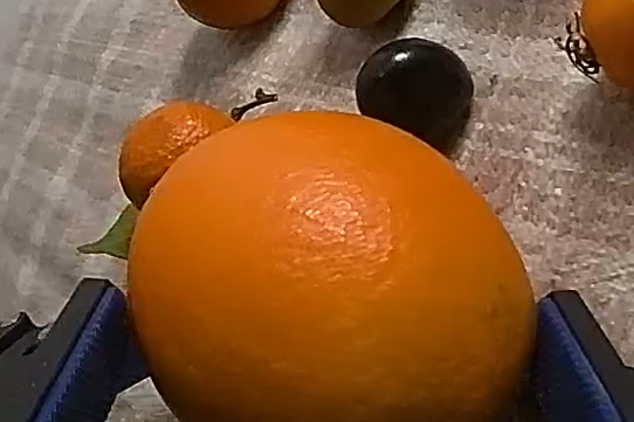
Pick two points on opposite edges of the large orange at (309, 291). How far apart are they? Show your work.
Real size: about 6.4 cm
Edges: (131, 245), (530, 349)
Size in the image = sqrt((530 - 131)^2 + (349 - 245)^2) = 412 px
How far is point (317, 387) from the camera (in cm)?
8.9
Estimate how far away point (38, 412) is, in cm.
8.1
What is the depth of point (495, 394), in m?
0.098
